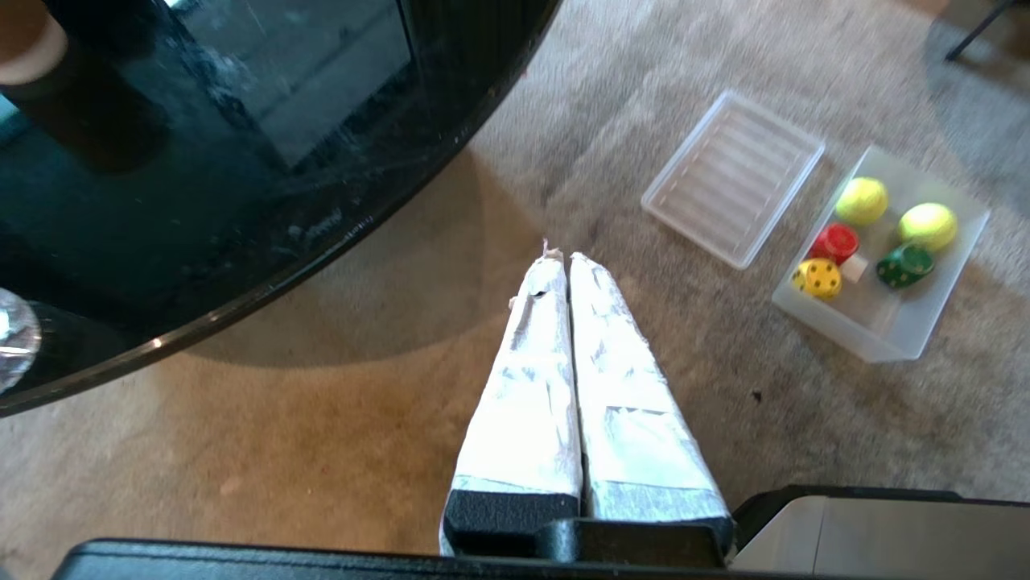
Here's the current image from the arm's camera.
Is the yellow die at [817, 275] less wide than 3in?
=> yes
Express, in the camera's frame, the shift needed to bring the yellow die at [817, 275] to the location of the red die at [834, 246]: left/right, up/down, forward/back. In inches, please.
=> 1.4 right, 1.6 up, 0.7 forward
